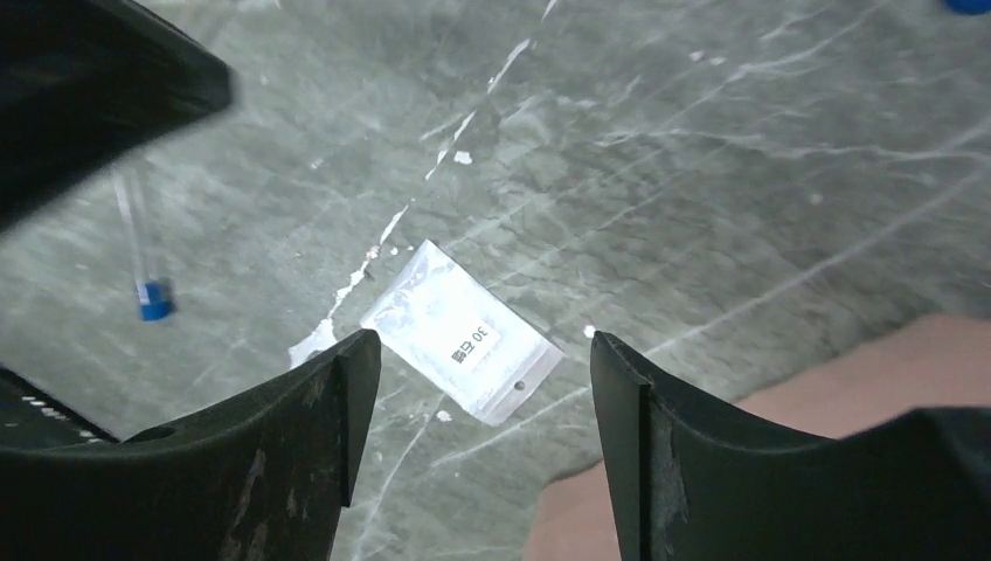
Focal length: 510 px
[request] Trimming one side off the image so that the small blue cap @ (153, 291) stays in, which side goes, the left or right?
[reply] right
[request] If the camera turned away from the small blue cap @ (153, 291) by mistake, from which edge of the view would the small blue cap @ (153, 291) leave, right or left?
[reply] left
